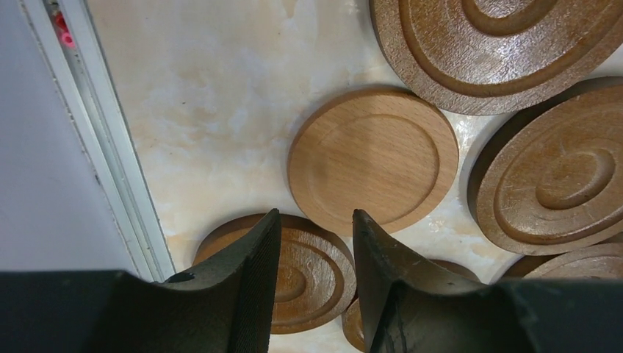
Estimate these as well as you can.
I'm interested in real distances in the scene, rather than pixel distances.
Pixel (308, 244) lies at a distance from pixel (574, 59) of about 15.7 centimeters.
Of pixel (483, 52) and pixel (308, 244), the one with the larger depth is pixel (308, 244).
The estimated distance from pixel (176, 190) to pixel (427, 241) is 15.8 centimeters.
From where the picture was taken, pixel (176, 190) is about 17.9 centimeters away.
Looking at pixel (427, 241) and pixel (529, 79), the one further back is pixel (427, 241).
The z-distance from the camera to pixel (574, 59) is 13.4 centimeters.
